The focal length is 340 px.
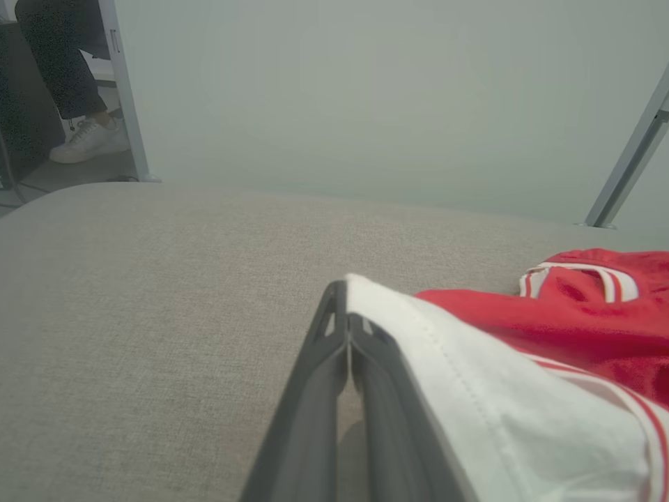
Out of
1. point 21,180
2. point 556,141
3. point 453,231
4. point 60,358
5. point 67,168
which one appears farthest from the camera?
point 67,168

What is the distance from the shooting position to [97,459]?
163mm

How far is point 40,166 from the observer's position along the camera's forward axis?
134.0 centimetres

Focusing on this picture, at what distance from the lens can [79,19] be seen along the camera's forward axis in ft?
4.085

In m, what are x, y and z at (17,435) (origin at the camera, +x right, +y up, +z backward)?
(-0.162, -0.094, -0.170)

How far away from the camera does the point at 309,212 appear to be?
1.272ft

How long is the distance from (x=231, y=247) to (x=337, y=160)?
43.6cm

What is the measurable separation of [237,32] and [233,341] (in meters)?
0.566

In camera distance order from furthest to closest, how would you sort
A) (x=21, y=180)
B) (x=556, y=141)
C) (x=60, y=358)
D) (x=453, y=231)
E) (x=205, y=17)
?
(x=21, y=180)
(x=556, y=141)
(x=205, y=17)
(x=453, y=231)
(x=60, y=358)

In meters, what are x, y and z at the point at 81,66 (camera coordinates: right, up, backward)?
(-0.950, 0.695, -1.326)

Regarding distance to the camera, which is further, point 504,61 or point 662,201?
point 662,201

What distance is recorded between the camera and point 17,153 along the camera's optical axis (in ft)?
3.905

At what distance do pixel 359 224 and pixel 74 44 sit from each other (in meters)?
1.505

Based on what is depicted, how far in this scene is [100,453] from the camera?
0.166 m

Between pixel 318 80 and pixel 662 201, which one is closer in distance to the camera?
pixel 318 80

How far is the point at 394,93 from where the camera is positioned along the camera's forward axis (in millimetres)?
620

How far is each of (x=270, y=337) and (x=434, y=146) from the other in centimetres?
56.4

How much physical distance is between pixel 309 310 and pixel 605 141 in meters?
0.719

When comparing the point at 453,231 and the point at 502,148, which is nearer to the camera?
the point at 453,231

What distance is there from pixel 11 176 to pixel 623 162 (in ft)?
5.782

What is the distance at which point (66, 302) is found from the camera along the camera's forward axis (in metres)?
0.246

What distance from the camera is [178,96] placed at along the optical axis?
2.137 feet

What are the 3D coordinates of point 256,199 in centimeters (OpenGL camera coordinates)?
(-9.3, 6.0, -41.6)
